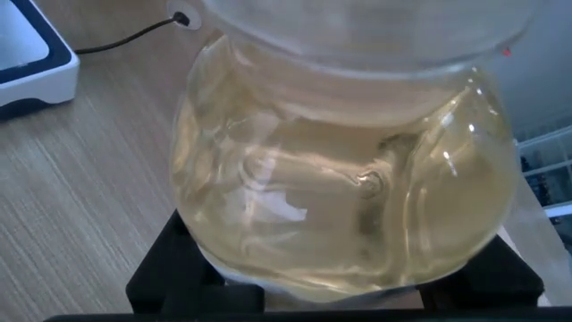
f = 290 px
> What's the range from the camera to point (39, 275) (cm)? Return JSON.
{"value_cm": 23.9}
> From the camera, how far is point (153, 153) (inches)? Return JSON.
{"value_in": 13.6}
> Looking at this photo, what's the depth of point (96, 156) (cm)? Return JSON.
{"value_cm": 30.3}
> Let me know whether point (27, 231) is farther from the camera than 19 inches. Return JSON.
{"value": false}
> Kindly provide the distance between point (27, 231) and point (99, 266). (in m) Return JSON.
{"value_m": 0.065}
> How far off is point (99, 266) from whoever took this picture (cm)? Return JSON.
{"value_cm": 26.7}
